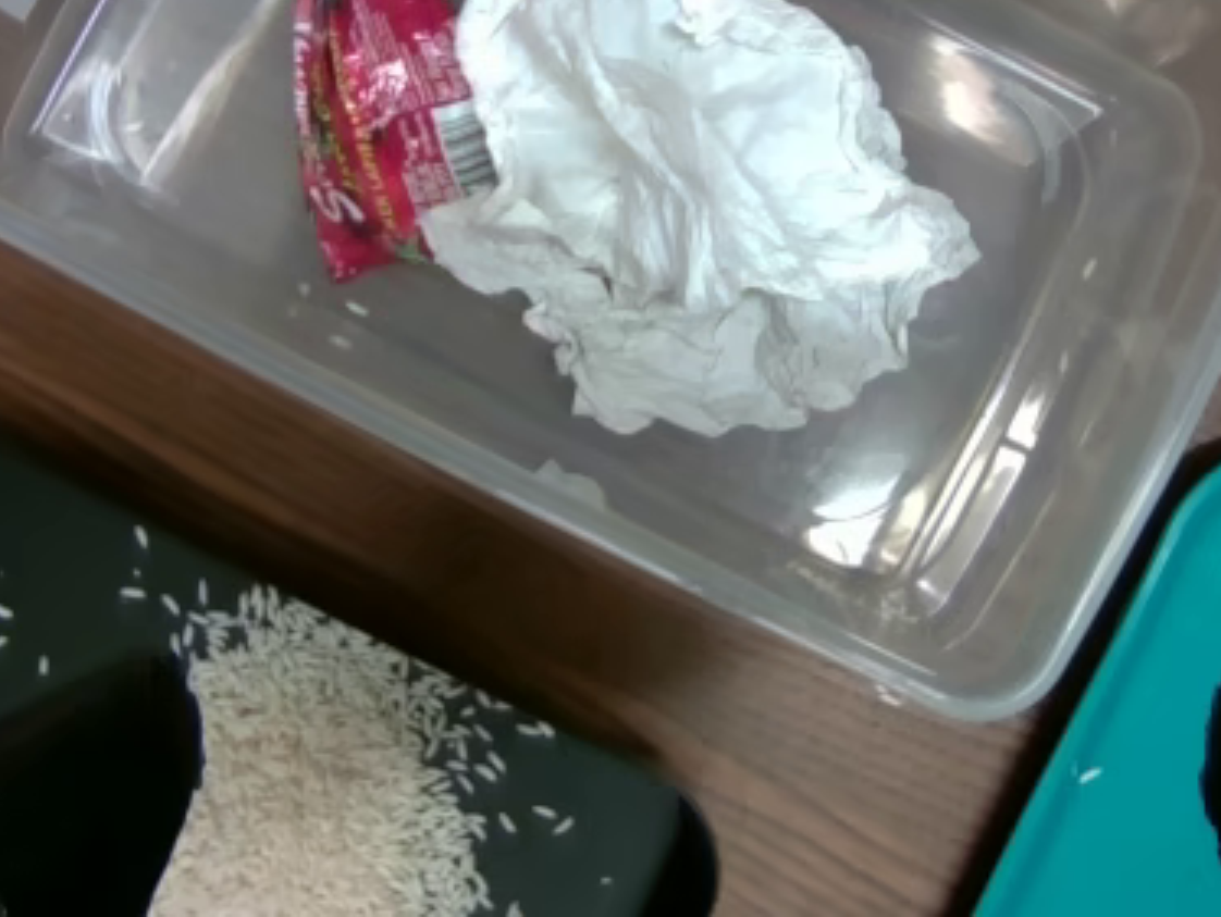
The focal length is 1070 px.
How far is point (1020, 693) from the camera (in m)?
0.206
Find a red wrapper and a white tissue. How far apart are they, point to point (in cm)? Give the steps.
Red wrapper: at (386, 115), depth: about 29.7 cm
White tissue: at (719, 243), depth: about 28.7 cm
Gap across the image: about 10.0 cm
Depth gap = 29.7 - 28.7 = 1.0 cm
Straight-line distance = sqrt(gap across the image^2 + depth gap^2) = sqrt(10.0^2 + 1.0^2) = 10.0 cm
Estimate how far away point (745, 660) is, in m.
0.313
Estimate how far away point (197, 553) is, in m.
0.308
